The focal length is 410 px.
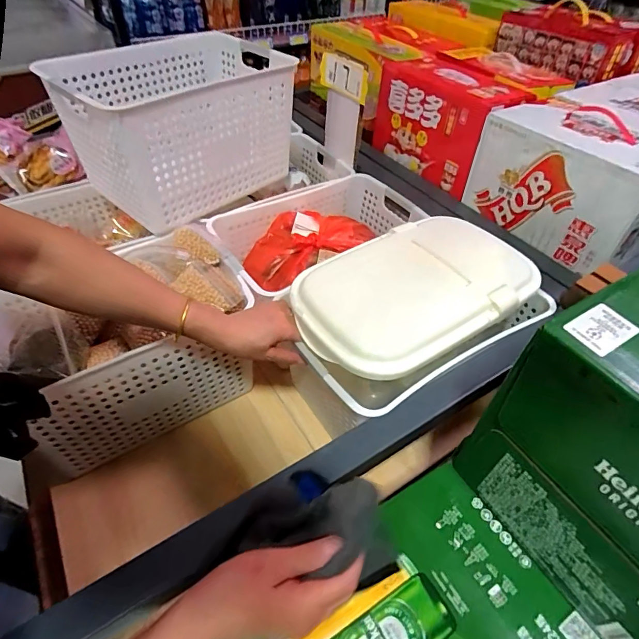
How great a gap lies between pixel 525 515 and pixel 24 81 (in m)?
1.828

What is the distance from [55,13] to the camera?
1890 mm

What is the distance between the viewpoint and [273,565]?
28.9 cm

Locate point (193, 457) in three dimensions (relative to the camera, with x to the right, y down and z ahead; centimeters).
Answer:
(-20.1, 22.0, 64.6)

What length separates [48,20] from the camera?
1.895 meters

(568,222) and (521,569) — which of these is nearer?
(521,569)

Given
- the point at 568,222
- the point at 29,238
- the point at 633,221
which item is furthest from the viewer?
the point at 568,222

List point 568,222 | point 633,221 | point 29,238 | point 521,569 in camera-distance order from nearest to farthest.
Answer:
point 29,238 → point 521,569 → point 633,221 → point 568,222

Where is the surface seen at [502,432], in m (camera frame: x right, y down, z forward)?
(0.161, 0.100, 0.357)

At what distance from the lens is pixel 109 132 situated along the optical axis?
1.804ft

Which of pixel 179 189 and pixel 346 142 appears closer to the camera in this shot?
pixel 179 189

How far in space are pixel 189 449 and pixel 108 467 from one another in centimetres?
12.2

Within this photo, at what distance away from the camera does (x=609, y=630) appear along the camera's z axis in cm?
33.6

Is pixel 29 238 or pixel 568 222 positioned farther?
pixel 568 222

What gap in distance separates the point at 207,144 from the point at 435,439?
0.600m

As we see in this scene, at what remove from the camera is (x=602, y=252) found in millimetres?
603

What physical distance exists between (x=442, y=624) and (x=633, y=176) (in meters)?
0.577

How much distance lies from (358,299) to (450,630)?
348 millimetres

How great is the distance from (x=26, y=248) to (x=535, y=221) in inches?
27.35

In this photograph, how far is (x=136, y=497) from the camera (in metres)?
0.598

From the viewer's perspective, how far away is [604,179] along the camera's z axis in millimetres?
561

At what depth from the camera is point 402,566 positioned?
38.1cm

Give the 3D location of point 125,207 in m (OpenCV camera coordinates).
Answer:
(-0.328, -0.191, 0.688)
